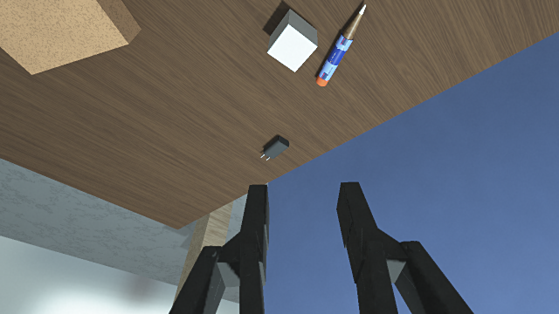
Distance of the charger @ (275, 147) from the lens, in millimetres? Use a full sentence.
The charger @ (275, 147) appears at a camera distance of 499 mm.

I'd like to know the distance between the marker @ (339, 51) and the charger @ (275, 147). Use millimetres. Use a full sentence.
As the crow flies, the marker @ (339, 51) to the charger @ (275, 147) is 208 mm.

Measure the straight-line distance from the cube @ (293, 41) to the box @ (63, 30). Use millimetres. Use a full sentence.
The box @ (63, 30) lies at a distance from the cube @ (293, 41) of about 276 mm.

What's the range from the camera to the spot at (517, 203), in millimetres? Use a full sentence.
Looking through the camera, the spot at (517, 203) is about 562 mm away.

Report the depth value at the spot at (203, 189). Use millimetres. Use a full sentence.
The range from the camera to the spot at (203, 189) is 659 mm.

